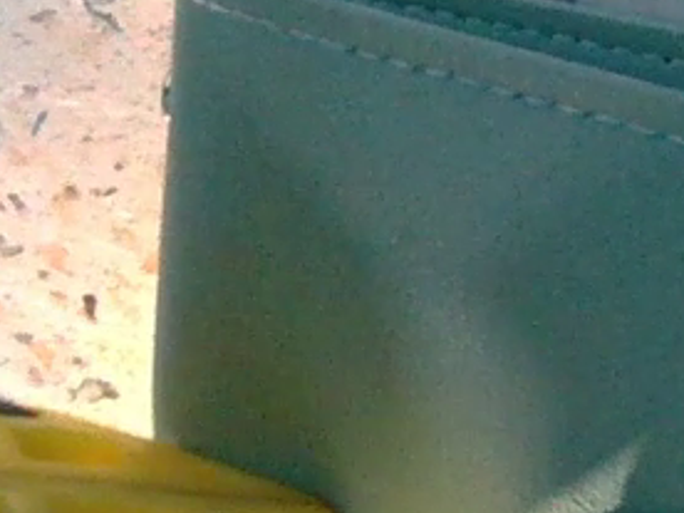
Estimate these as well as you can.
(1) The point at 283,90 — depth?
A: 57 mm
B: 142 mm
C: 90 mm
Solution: C
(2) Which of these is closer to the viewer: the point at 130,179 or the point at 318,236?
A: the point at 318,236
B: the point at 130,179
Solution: A
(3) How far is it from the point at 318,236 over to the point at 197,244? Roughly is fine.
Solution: 15 mm
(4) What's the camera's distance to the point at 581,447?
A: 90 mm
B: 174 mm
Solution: A
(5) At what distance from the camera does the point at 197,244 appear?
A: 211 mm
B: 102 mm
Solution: B
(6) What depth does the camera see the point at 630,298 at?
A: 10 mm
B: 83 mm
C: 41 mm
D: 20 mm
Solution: B
